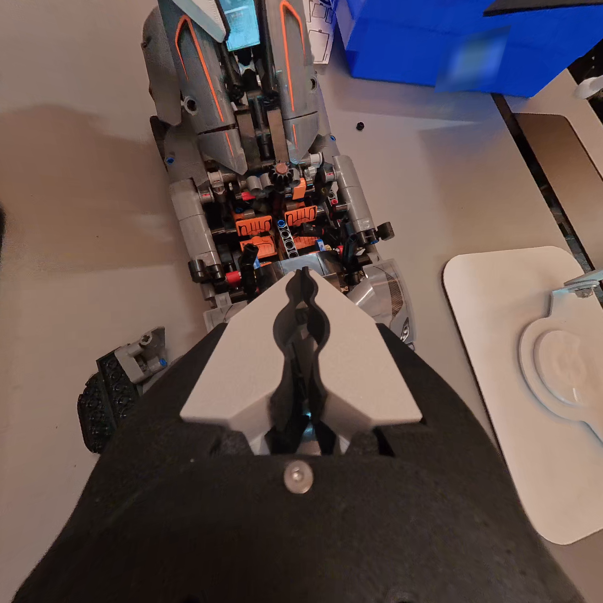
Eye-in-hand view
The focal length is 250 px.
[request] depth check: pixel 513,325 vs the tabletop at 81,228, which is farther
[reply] Looks like pixel 513,325.
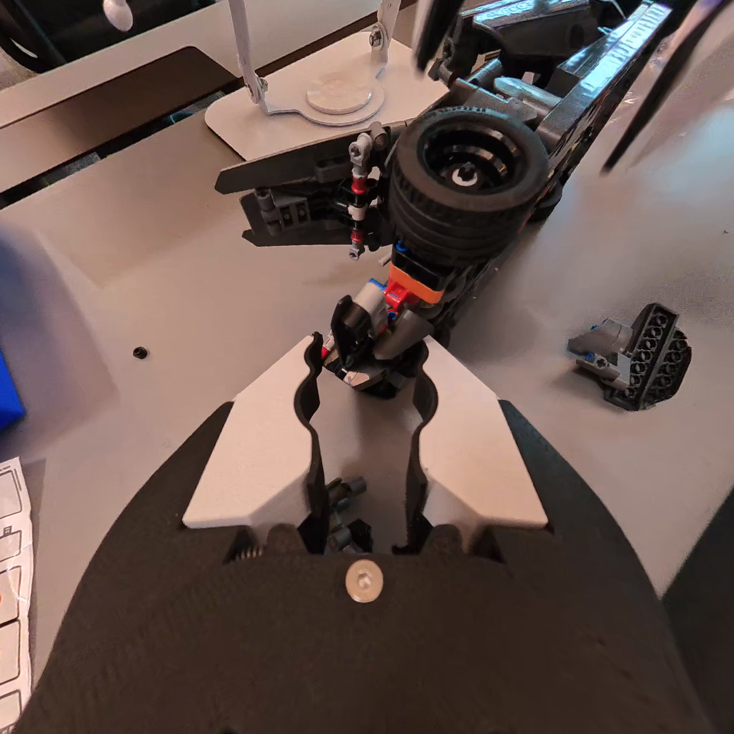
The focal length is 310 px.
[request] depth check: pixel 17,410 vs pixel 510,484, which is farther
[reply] Looks like pixel 17,410.
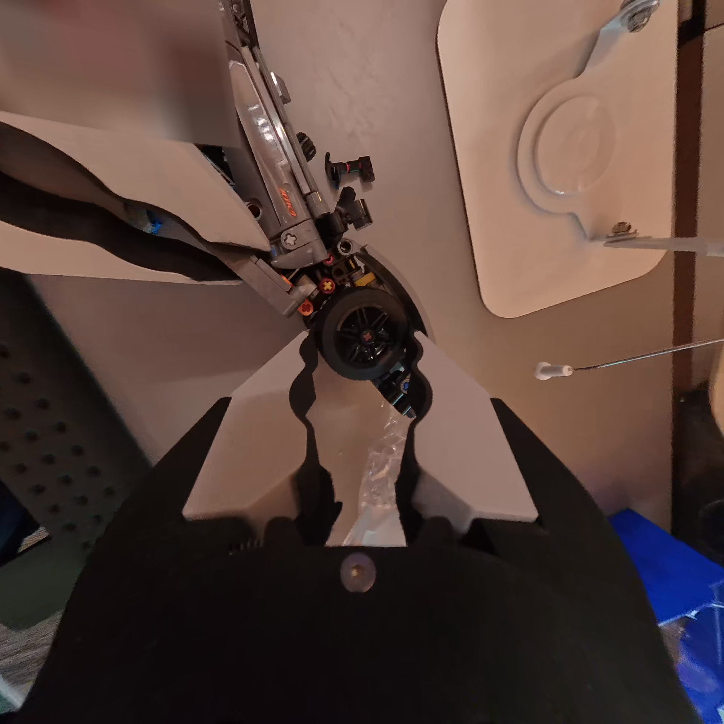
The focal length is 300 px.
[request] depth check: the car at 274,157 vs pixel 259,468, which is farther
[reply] Looks like the car at 274,157.
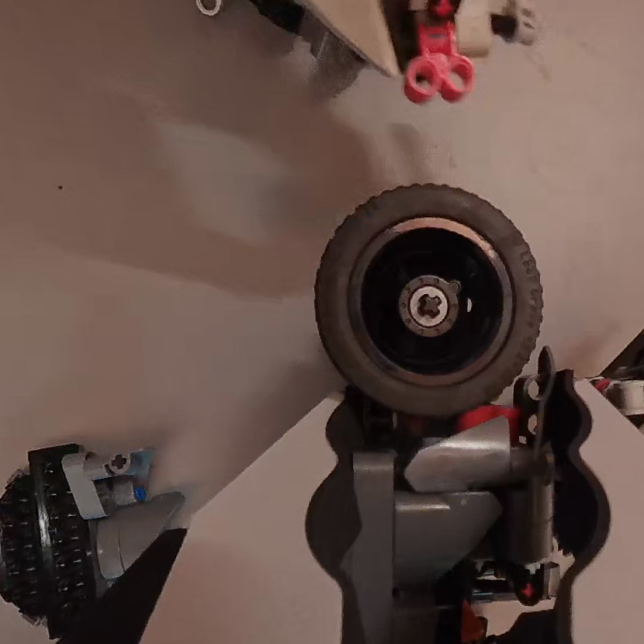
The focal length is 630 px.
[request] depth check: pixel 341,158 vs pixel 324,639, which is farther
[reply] Looks like pixel 341,158.
